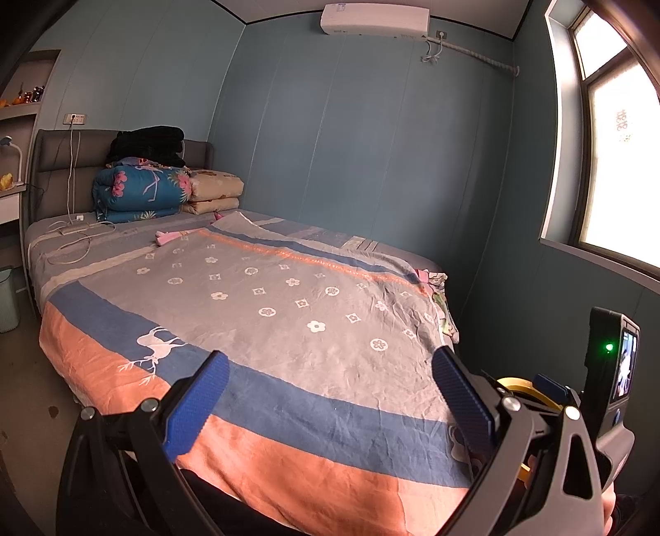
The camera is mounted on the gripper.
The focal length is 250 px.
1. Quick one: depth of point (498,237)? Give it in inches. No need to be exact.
around 54 in
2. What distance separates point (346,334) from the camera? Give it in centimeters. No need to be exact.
around 62 cm
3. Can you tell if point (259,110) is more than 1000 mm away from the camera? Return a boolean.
true
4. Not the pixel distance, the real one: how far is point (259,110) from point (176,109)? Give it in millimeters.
around 819 mm
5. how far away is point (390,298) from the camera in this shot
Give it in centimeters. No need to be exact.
around 82 cm
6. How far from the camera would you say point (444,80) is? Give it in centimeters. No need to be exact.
around 134 cm
